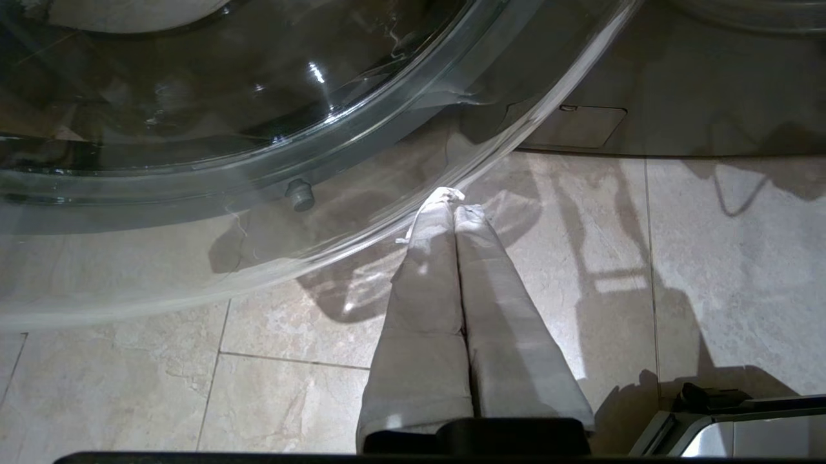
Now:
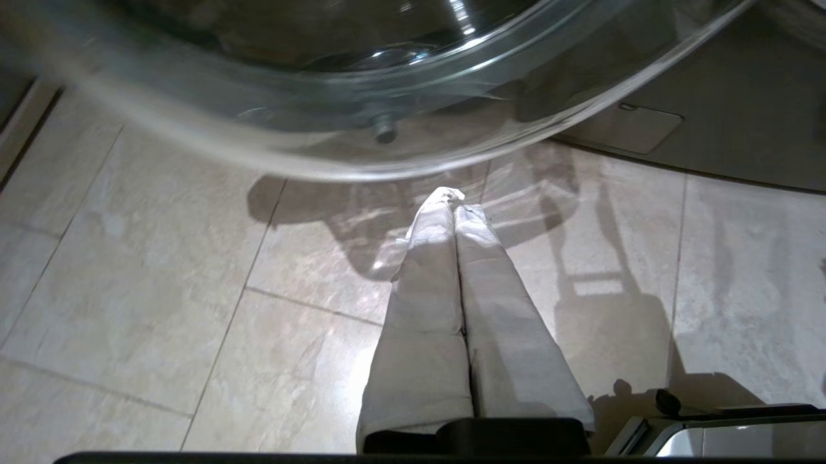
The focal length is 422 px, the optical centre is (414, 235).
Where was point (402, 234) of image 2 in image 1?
[369, 271]
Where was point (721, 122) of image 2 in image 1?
[664, 108]
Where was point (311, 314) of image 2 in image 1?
[289, 368]
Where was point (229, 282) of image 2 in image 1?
[202, 350]
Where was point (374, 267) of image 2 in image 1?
[345, 309]
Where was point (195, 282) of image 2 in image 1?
[168, 356]
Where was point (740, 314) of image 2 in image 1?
[721, 293]
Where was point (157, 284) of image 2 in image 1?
[130, 364]
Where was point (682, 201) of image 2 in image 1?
[645, 188]
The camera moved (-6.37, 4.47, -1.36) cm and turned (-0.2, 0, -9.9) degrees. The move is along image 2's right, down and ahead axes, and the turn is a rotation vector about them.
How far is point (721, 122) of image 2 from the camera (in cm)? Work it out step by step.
Same point in image 1: (664, 108)
Lens distortion: small
With the camera's turn undone = (664, 108) rotated by (0.2, 0, 9.9) degrees = (682, 151)
Disparity in x = 682 - 721 = -39 px
Pixels from centre = 682 - 414 = 268 px
Depth = (focal length · move right - pixels from centre · move ahead) / disparity = (422 · (-6.37) - 268 · (-1.36)) / (-39) = (-2688.14 - (-364.48)) / (-39) = -2323.66 / (-39) = 59.6 cm
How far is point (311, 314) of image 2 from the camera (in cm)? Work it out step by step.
Same point in image 1: (289, 368)
Lens distortion: small
With the camera's turn undone = (289, 368) rotated by (0.2, 0, 9.9) degrees = (268, 343)
Disparity in x = 268 - 311 = -43 px
Pixels from centre = 268 - 414 = -146 px
Depth = (focal length · move right - pixels from centre · move ahead) / disparity = (422 · (-6.37) - (-146) · (-1.36)) / (-43) = (-2688.14 - 198.56) / (-43) = -2886.7 / (-43) = 67.1 cm
